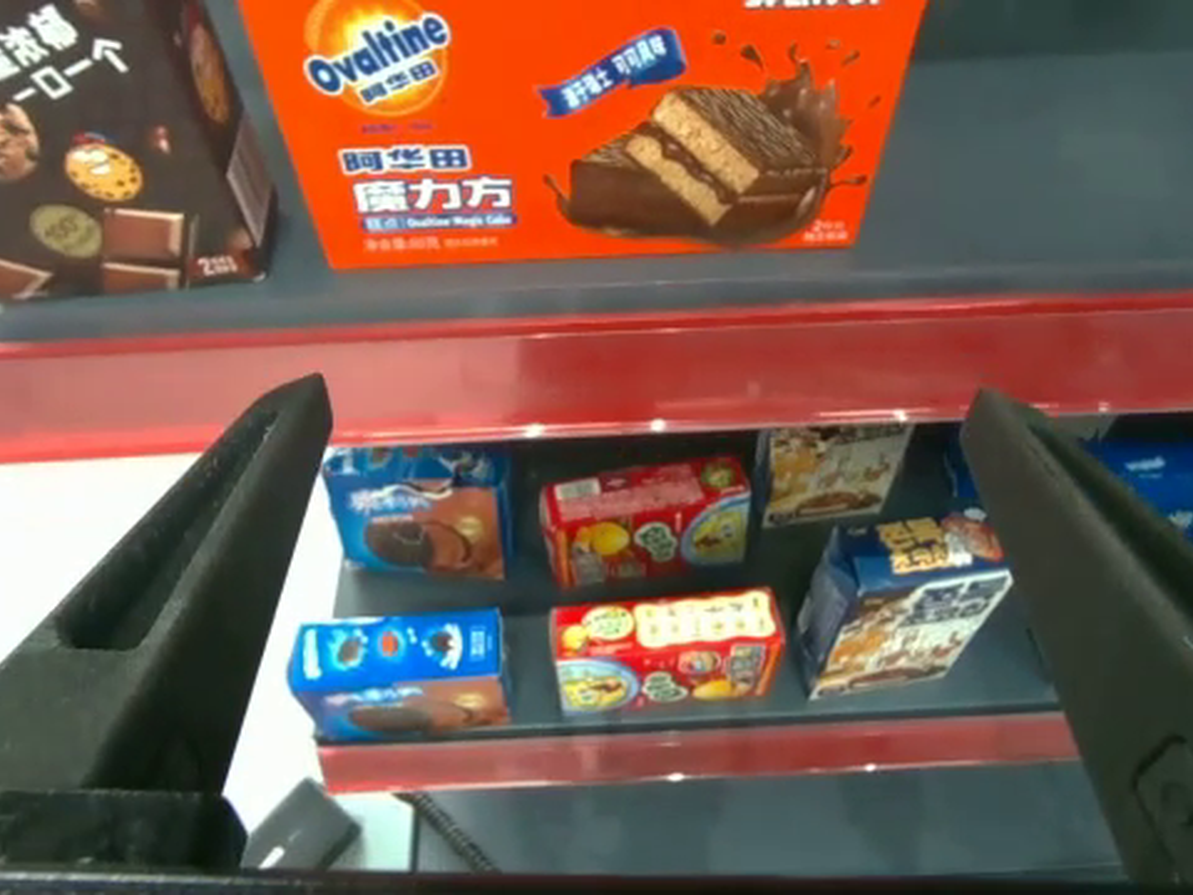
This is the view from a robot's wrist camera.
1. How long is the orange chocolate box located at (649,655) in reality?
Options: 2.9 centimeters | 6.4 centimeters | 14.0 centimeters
14.0 centimeters
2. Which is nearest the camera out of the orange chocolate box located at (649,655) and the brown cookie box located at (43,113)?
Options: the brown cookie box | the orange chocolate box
the brown cookie box
